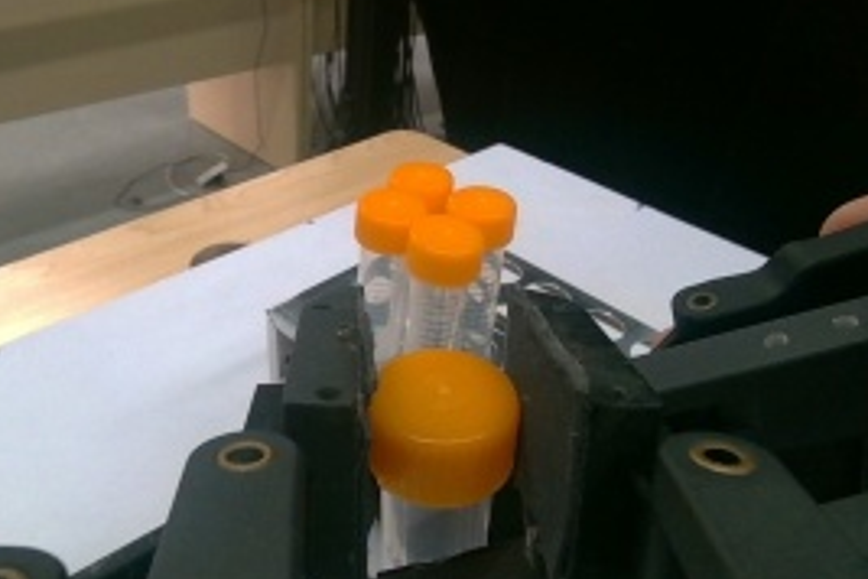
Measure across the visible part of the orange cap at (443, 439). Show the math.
Real size ~ 2.0 cm
Edge pixels: (443, 349), (443, 505)
Size in pixels = 505 - 349 = 156 px
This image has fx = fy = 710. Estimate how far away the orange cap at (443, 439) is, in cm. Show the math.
Depth = focal length * real size / size in pixels = 710 * 2.0 / 156 = 9.1 cm
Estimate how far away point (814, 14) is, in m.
0.88
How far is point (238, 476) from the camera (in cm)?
6.6
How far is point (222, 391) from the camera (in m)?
0.33
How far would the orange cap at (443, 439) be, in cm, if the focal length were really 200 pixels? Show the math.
Depth = focal length * real size / size in pixels = 200 * 2.0 / 156 = 2.6 cm
